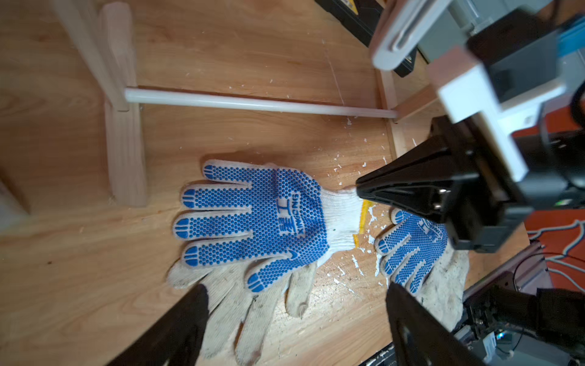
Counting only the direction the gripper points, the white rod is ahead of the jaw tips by 171 mm.
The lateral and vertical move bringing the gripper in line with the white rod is 171 mm to the left and 62 mm up.
